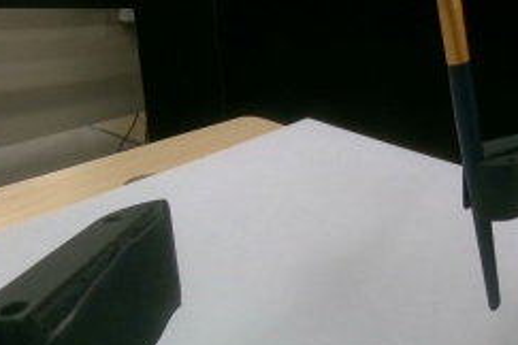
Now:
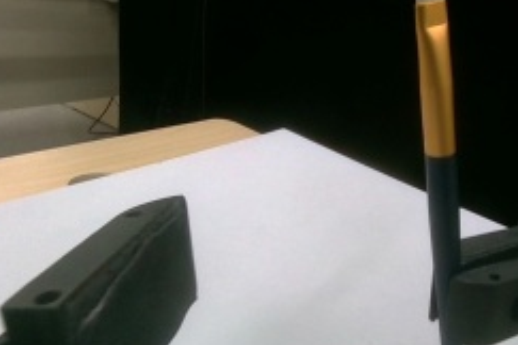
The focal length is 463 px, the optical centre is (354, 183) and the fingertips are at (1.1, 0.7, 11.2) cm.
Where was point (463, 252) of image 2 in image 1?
[485, 149]
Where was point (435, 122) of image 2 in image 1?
[451, 35]
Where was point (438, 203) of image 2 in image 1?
[460, 104]
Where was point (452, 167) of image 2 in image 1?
[469, 74]
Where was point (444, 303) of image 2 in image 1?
[474, 190]
